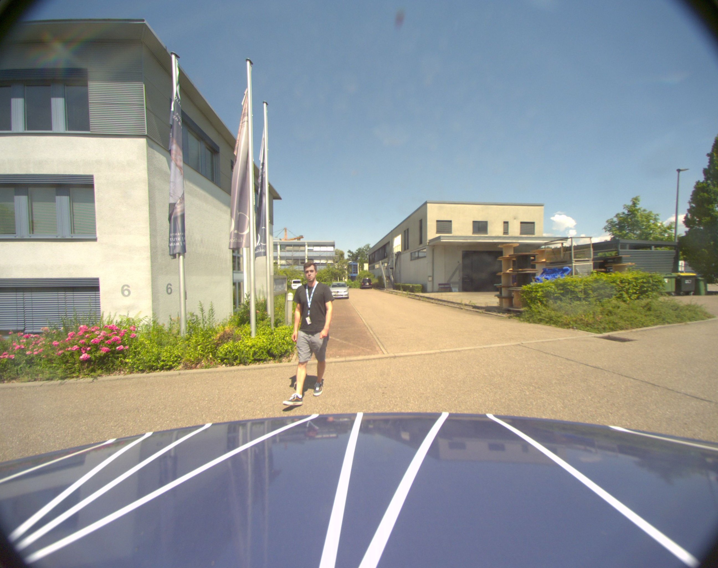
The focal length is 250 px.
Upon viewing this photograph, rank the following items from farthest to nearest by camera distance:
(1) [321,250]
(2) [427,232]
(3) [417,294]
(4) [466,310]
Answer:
(1) [321,250], (2) [427,232], (3) [417,294], (4) [466,310]

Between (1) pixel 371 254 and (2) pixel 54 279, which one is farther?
(1) pixel 371 254

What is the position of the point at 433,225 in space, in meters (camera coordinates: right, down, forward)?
(7.29, -6.11, 25.05)

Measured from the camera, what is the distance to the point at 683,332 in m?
6.82

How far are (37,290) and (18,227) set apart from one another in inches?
82.4

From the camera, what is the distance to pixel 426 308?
14652 millimetres

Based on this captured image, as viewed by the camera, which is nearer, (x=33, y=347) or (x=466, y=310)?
(x=33, y=347)

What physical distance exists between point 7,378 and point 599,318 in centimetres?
1274

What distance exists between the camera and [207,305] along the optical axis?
37.4 ft

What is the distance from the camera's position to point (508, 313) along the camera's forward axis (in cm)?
989

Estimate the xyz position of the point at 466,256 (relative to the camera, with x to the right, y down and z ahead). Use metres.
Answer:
(10.92, -3.10, 25.96)

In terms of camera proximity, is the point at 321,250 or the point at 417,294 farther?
the point at 321,250

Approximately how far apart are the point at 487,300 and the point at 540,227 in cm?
1527

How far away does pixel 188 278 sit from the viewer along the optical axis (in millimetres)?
10049

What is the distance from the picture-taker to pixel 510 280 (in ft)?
35.3

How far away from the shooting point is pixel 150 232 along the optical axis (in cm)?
809

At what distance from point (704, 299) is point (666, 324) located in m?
11.7

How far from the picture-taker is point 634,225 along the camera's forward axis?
69.7 ft

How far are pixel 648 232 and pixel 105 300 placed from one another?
34262 millimetres

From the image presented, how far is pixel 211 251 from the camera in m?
11.7

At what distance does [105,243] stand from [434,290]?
23.4m

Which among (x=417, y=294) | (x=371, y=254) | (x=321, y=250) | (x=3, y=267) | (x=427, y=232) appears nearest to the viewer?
(x=3, y=267)

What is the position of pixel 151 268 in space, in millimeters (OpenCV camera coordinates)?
(-6776, -592, 8189)
